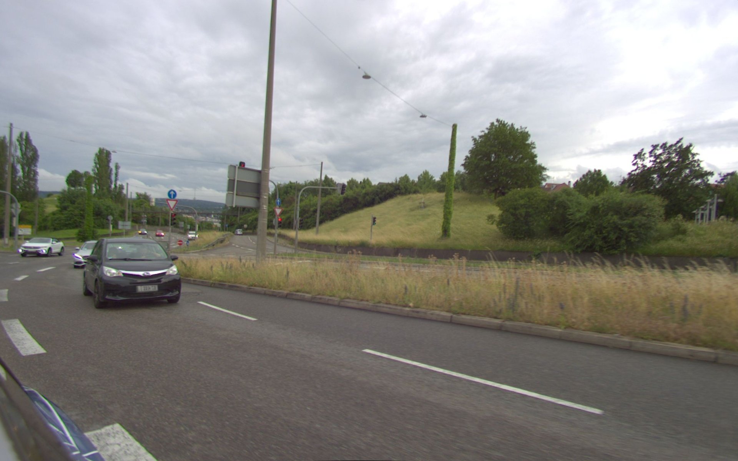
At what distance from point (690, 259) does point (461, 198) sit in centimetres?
2733

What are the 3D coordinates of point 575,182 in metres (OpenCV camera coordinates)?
(37.72, -8.04, 67.94)

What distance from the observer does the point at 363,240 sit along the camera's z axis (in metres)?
40.1

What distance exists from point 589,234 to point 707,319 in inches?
832

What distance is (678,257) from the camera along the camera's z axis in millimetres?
22706

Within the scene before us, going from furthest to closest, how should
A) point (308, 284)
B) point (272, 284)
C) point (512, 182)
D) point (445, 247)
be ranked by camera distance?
point (512, 182)
point (445, 247)
point (272, 284)
point (308, 284)

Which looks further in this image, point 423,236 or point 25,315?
point 423,236

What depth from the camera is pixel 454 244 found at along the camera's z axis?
1262 inches

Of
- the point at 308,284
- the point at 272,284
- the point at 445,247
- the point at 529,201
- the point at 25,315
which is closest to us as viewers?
the point at 25,315

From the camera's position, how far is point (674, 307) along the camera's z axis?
719 centimetres

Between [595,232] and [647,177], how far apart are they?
35260 millimetres

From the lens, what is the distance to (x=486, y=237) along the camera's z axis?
109 ft

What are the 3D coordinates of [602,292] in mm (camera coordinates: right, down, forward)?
(5180, 1338, 8315)

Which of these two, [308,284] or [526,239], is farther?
[526,239]

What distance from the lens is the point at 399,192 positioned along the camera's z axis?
6746cm

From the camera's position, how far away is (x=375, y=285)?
1021 cm

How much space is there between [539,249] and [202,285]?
23.2m

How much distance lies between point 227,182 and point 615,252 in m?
23.8

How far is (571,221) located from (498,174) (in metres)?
15.4

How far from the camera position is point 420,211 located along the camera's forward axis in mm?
50223

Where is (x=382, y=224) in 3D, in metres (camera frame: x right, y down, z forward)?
(2.47, -0.60, 48.68)

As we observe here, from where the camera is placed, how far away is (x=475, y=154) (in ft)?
149

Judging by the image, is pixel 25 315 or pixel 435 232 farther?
pixel 435 232
